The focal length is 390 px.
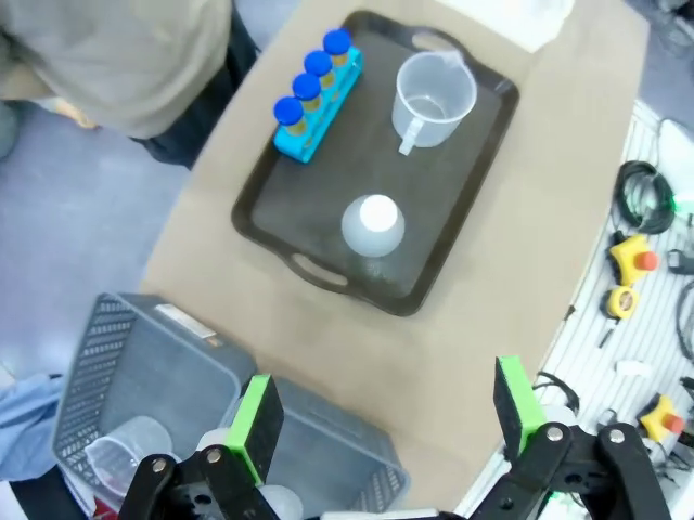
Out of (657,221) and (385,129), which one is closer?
(385,129)

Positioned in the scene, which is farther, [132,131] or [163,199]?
[163,199]

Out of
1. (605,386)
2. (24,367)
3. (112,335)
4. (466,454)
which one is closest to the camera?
(112,335)

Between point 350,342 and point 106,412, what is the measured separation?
16.98 inches

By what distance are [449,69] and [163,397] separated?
622 mm

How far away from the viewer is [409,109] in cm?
42.6

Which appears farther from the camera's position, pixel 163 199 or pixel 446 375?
pixel 163 199

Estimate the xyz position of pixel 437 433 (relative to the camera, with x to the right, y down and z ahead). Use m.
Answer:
(0.131, 0.250, 0.540)

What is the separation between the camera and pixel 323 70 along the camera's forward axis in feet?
1.41

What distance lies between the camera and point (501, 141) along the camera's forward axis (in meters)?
0.51

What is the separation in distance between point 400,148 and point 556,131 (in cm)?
26.9

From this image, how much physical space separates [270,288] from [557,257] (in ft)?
1.41

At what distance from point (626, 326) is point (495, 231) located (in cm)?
42.6

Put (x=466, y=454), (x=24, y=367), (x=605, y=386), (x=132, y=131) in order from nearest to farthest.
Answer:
(x=466, y=454) < (x=132, y=131) < (x=605, y=386) < (x=24, y=367)

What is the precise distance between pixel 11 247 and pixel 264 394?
7.339ft

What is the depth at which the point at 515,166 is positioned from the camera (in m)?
0.54

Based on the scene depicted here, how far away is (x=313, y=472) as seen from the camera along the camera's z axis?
1.758 feet

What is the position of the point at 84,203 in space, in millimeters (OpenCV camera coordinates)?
(-1218, -289, 1508)

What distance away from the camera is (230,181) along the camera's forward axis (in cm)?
54.8

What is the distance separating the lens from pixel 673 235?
0.66m

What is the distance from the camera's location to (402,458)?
54.0cm

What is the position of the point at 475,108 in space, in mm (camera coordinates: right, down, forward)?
(189, -236, 540)

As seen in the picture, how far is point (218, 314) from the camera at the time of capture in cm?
54.7
